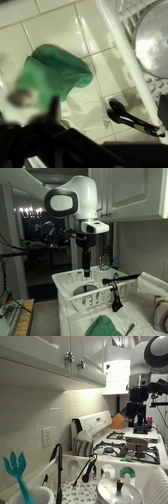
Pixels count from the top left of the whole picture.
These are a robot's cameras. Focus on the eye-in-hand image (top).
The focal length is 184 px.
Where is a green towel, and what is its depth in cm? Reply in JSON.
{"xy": [65, 68], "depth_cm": 40.4}
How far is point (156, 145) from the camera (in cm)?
9.6
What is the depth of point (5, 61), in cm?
39.5
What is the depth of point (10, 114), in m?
0.44
